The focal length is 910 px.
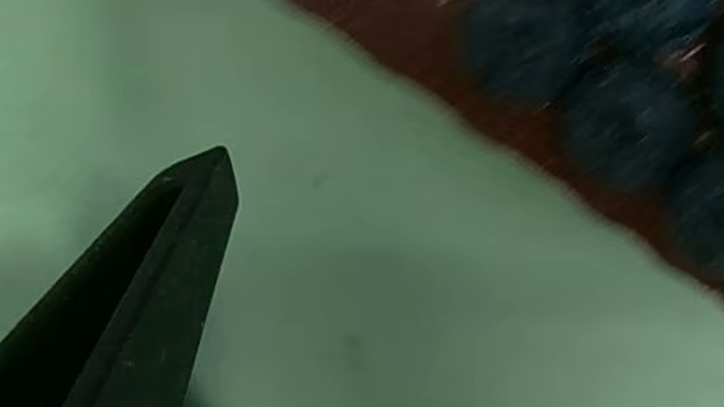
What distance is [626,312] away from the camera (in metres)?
0.159

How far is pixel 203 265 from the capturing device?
0.393 feet

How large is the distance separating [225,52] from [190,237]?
2.38 inches

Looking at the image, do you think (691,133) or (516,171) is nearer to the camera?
(691,133)

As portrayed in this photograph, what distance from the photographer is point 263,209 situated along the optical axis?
0.560 feet

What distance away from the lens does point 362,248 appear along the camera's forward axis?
0.168 meters

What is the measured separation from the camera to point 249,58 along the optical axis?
0.544 feet

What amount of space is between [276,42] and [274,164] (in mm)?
22

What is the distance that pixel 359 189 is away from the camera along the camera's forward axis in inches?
6.53

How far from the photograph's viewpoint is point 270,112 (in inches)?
6.57

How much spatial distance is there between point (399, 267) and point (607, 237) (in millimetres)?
38

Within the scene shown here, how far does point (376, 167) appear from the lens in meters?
0.164

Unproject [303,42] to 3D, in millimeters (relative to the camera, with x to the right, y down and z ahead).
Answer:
(-9, -28, 163)

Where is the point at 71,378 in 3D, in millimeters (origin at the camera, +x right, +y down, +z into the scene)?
(-29, 18, 96)

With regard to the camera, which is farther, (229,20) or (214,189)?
(229,20)

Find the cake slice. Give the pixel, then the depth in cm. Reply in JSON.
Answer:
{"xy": [675, 58], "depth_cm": 10.9}

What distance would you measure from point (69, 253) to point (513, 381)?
0.087 m
